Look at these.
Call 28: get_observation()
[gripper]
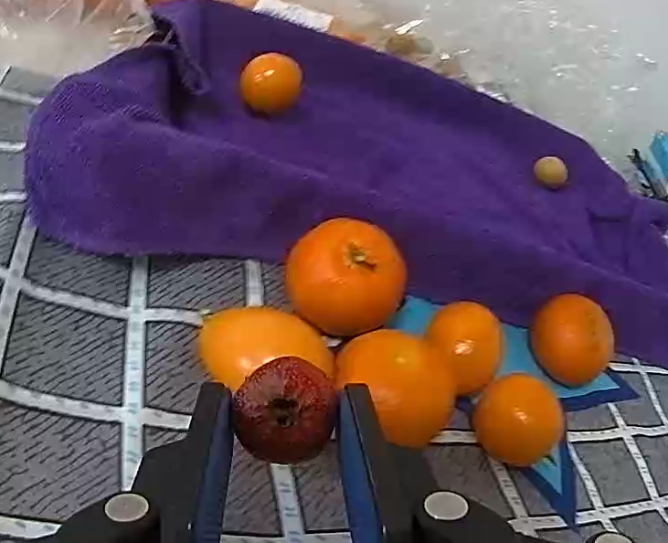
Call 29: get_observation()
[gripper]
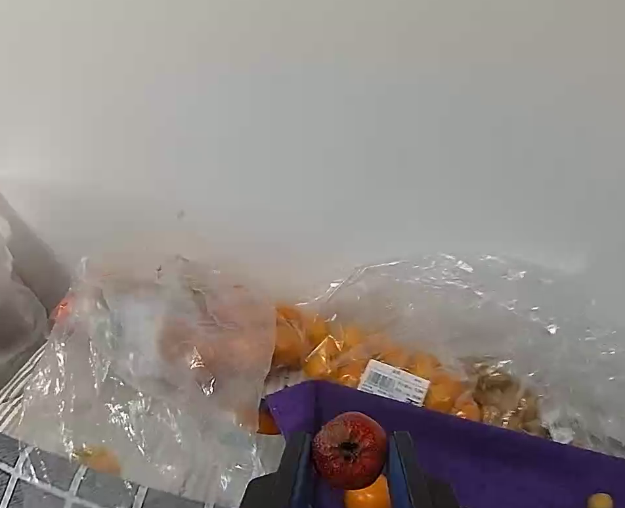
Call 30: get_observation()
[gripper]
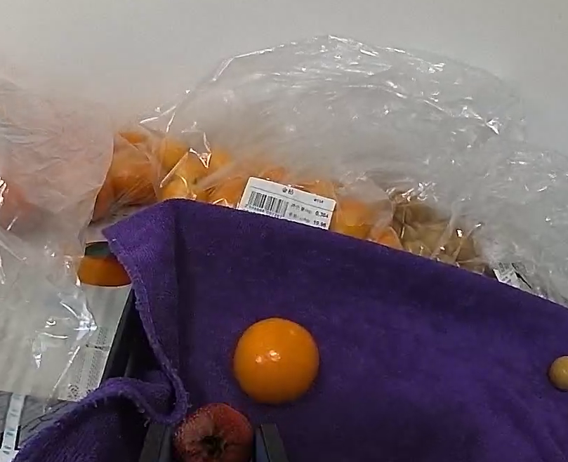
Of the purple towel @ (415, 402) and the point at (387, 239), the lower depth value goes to the purple towel @ (415, 402).
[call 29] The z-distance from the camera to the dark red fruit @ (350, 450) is 0.099 metres.
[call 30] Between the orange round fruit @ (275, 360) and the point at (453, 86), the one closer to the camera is the orange round fruit @ (275, 360).
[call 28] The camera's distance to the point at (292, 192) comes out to 0.202 metres.
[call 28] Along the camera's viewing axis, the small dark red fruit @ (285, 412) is 0.109 metres out.
